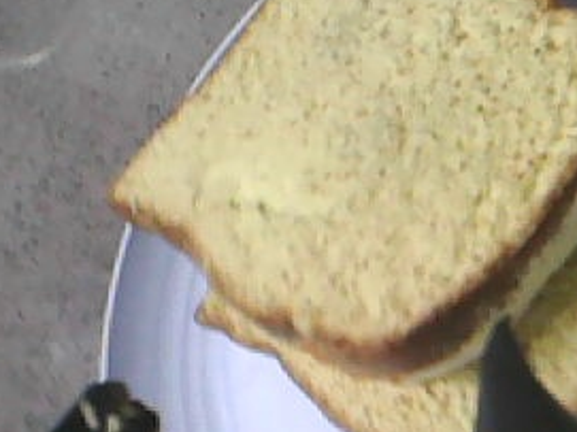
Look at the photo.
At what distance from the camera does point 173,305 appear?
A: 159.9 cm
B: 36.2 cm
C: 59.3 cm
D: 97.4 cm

B

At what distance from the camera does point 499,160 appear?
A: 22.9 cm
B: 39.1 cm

A

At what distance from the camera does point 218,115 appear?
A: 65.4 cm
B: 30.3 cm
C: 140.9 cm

B

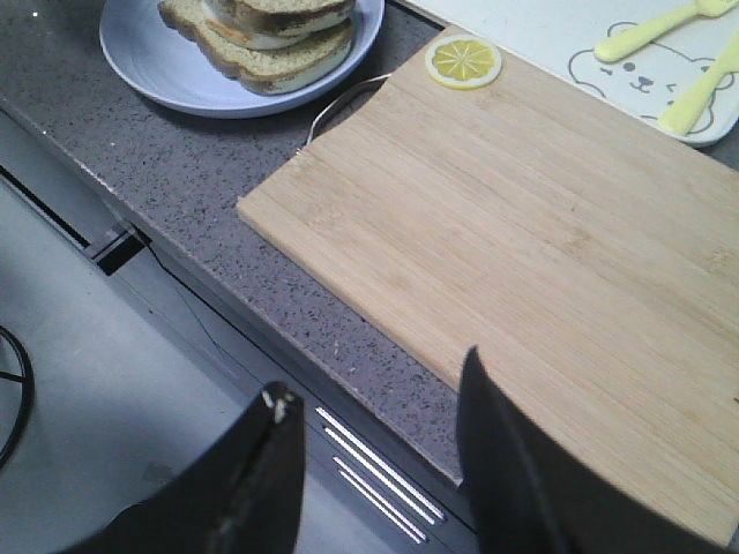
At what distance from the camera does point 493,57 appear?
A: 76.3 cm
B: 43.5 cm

B

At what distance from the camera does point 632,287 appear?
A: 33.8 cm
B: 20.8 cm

A

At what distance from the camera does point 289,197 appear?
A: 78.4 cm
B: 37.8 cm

B

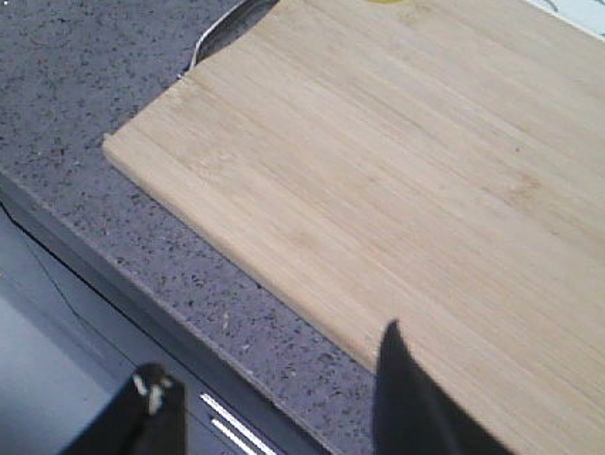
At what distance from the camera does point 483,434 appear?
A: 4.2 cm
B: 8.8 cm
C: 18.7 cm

B

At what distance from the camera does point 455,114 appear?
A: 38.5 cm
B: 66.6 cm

A

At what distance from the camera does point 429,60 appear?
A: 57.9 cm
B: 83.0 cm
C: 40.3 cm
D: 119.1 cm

C

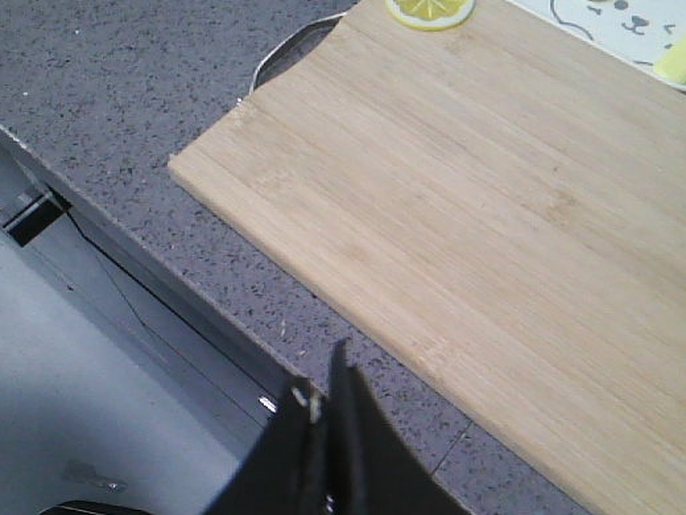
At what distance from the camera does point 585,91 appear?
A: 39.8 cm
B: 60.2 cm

A

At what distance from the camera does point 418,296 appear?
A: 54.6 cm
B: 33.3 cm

B

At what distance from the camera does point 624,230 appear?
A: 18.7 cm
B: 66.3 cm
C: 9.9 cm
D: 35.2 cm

D

